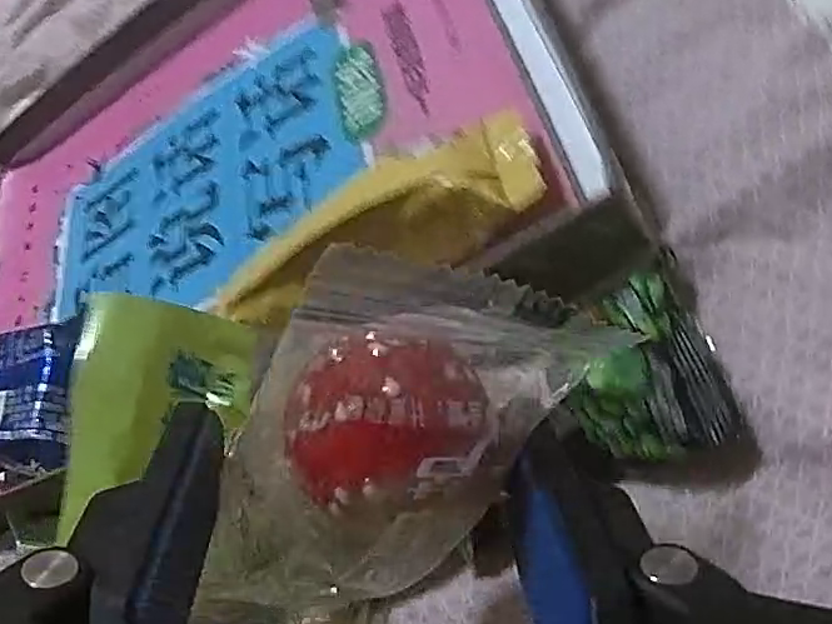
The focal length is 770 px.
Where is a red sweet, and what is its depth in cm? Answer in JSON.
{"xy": [387, 422], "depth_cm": 9.8}
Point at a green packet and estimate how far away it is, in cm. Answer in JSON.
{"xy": [144, 354], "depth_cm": 16.9}
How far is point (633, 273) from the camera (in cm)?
16.9
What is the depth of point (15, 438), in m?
0.255
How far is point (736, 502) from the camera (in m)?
0.133
